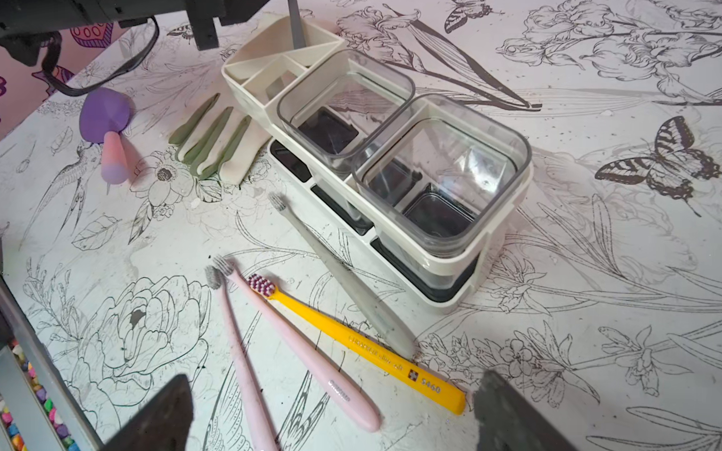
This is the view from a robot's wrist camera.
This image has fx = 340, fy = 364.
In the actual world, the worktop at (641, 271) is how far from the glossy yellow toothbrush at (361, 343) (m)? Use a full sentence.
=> As the crow flies, the worktop at (641, 271) to the glossy yellow toothbrush at (361, 343) is 0.201m.
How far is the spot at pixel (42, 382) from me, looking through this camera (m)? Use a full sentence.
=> Judging by eye, the spot at pixel (42, 382) is 0.284m from the camera.
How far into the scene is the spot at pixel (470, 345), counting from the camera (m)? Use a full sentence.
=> From where the picture was taken, the spot at pixel (470, 345) is about 0.249m away.
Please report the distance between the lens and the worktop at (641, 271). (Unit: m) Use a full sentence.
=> From the viewpoint of this photo, the worktop at (641, 271) is 0.254m away.
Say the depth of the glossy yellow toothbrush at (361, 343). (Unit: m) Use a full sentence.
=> Looking through the camera, the glossy yellow toothbrush at (361, 343) is about 0.252m away.
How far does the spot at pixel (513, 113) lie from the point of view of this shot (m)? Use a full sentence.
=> Seen from the camera, the spot at pixel (513, 113) lies at a depth of 0.331m.
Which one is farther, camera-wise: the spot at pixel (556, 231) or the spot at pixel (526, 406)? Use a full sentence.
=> Of the spot at pixel (556, 231) and the spot at pixel (526, 406), the more remote from the camera is the spot at pixel (556, 231).
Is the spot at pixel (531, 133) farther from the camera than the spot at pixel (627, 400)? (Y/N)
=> Y.
